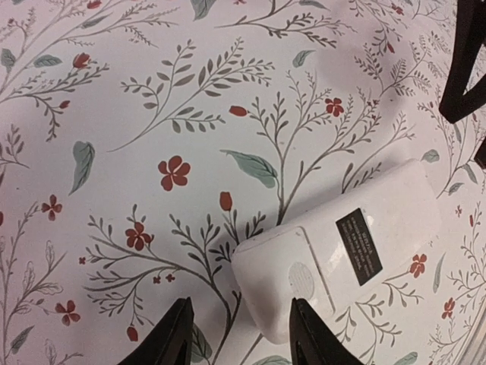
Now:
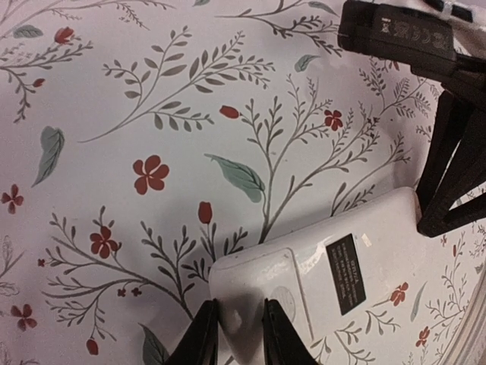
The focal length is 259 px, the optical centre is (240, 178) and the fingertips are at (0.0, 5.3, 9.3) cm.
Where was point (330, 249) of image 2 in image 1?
[340, 224]
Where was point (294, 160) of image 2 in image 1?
[301, 147]
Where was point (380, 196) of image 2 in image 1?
[386, 172]
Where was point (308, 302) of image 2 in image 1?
[325, 274]
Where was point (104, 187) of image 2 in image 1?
[134, 188]
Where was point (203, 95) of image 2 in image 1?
[213, 99]
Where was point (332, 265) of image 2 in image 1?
[344, 238]
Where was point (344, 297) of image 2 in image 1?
[360, 268]
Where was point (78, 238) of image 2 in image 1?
[115, 235]
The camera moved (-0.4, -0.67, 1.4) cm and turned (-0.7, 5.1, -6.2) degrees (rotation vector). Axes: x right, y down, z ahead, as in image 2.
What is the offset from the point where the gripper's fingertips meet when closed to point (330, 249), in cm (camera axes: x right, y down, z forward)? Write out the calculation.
In image 1: (340, 224)
Lens distortion: too large to triangulate
Depth by eye ≈ 10.7 cm
Right of the camera ≈ 4.0 cm
Down from the camera ≈ 3.1 cm
Offset = (right, down, depth) - fingertips = (4.0, 3.1, 10.7) - (0.0, 5.3, 9.3) = (4.0, -2.2, 1.4) cm
Between the fingers? no
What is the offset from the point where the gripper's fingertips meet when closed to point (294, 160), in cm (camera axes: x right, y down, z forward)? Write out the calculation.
In image 1: (301, 147)
Lens distortion: too large to triangulate
Depth by eye ≈ 12.9 cm
Right of the camera = (x - centre x) × depth / focal length = (294 - 240) × 12.9 / 259 = 2.7 cm
Down from the camera = (y - centre y) × depth / focal length = (160 - 178) × 12.9 / 259 = -0.9 cm
Offset = (right, down, depth) - fingertips = (2.7, -0.9, 12.9) - (0.0, 5.3, 9.3) = (2.7, -6.2, 3.6) cm
Between the fingers? no
